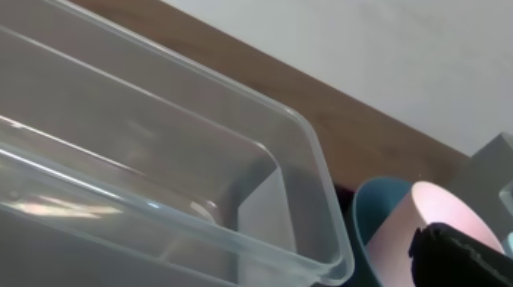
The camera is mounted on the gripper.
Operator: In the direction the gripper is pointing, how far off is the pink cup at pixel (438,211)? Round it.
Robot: About 21 cm.
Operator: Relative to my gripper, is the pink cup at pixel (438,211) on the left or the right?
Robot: Right.
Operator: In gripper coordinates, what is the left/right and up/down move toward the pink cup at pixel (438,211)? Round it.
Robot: Right by 18 cm, down by 17 cm.
